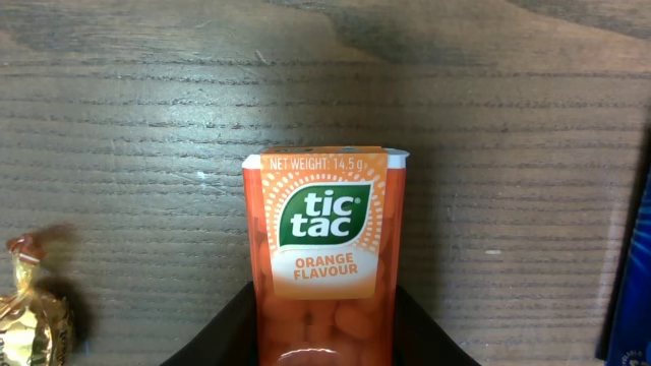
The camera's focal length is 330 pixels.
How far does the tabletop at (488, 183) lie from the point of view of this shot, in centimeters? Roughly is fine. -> 10
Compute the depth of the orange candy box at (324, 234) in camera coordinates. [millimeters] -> 73
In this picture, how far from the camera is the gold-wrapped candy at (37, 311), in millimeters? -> 88
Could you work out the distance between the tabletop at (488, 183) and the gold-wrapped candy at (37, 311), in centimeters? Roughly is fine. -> 13
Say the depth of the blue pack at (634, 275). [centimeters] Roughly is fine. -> 10
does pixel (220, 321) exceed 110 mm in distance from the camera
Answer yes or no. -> No
